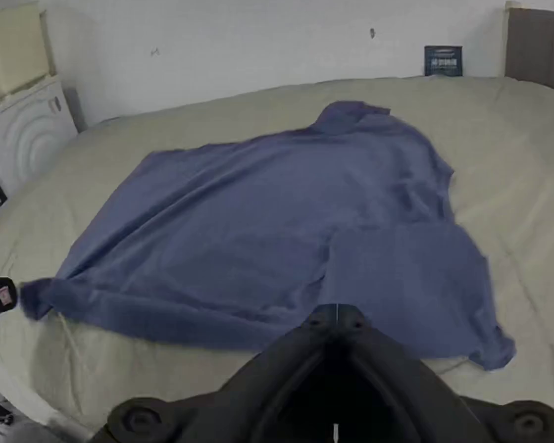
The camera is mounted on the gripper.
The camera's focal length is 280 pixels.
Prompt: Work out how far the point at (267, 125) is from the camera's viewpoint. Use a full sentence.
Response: From the lens, the point at (267, 125) is about 69 cm away.

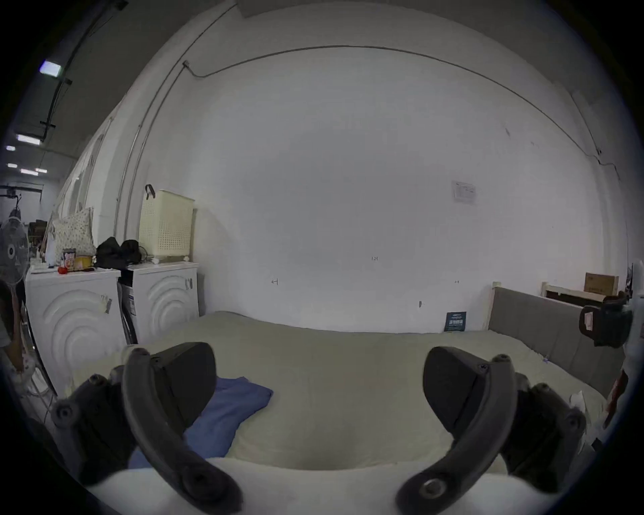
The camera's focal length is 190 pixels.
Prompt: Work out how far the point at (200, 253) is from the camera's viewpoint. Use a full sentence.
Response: From the lens, the point at (200, 253) is about 134 cm away.

